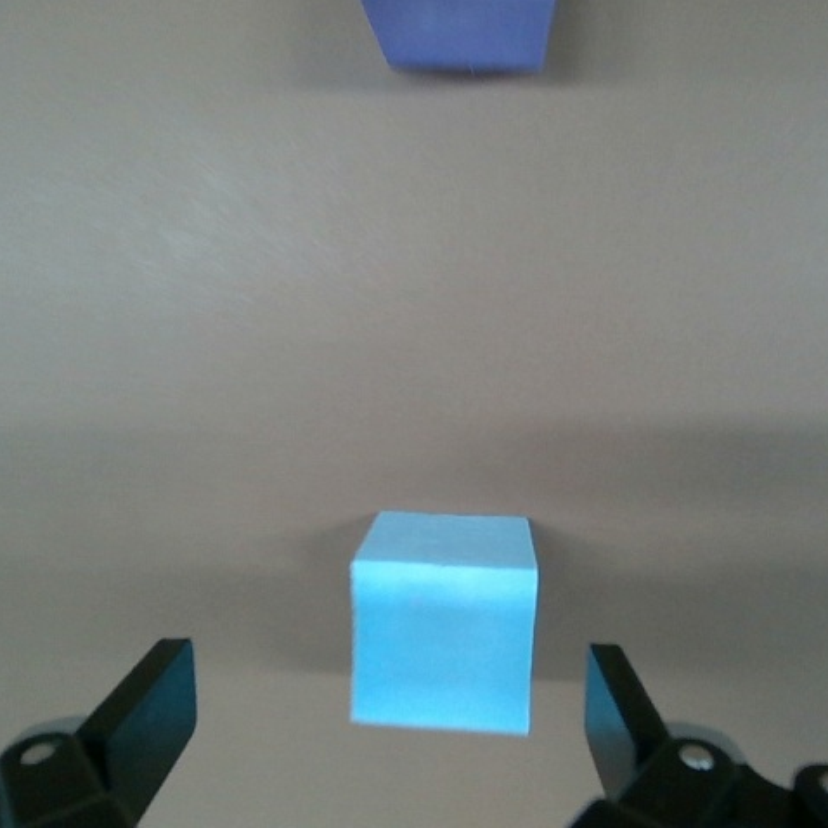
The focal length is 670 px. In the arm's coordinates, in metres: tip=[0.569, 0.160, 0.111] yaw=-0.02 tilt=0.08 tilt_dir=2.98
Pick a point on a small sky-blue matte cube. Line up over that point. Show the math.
Small sky-blue matte cube: pixel (446, 622)
Going straight down, the gripper lands at: (418, 585)
Error right in the picture ≈ 0.008 m
Error up in the picture ≈ -0.012 m
Picture right, in the arm's axes = (cos(yaw), sin(yaw)) = (cos(-0.02), sin(-0.02)) = (1.000, -0.020)
Picture up, in the arm's axes = (-sin(yaw), cos(yaw)) = (0.020, 1.000)
Move = error right * picture right + error up * picture up = 0.008 * (1.000, -0.020) + (-0.012) * (0.020, 1.000) = (0.008, -0.012) m
Target = tip + move = (0.569, 0.160) + (0.008, -0.012) = (0.577, 0.148) m
Distance to move = sqrt(0.008^2 + (-0.012)^2) = 0.014 m
Lined up already (within 0.02 m)? 0.014 < 0.02, so yes
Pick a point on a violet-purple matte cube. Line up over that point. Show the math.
Violet-purple matte cube: pixel (463, 32)
Going straight down, the gripper lands at: (418, 585)
Error right in the picture ≈ 0.015 m
Error up in the picture ≈ 0.176 m
Picture right, in the arm's axes = (cos(yaw), sin(yaw)) = (cos(-0.02), sin(-0.02)) = (1.000, -0.020)
Picture up, in the arm's axes = (-sin(yaw), cos(yaw)) = (0.020, 1.000)
Move = error right * picture right + error up * picture up = 0.015 * (1.000, -0.020) + 0.176 * (0.020, 1.000) = (0.019, 0.176) m
Target = tip + move = (0.569, 0.160) + (0.019, 0.176) = (0.588, 0.336) m
Distance to move = sqrt(0.019^2 + 0.176^2) = 0.177 m
Lined up already (within 0.02 m)? 0.177 >= 0.02, so no
